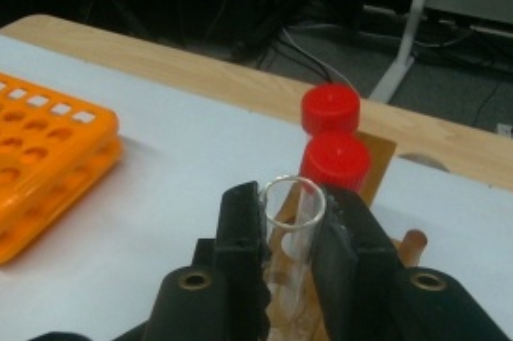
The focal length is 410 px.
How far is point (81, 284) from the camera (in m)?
0.245
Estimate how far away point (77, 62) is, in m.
0.428
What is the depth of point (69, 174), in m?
0.261
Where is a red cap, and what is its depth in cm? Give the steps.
Location: (331, 99)
Edges: (301, 111), (358, 106)
Size in the image = √((358 − 301)² + (111 − 106)²) = 57 px
Actual size ≈ 2.0 cm
Depth = focal length × actual size / size in the image = 410 × 2.0 / 57 = 14.4 cm
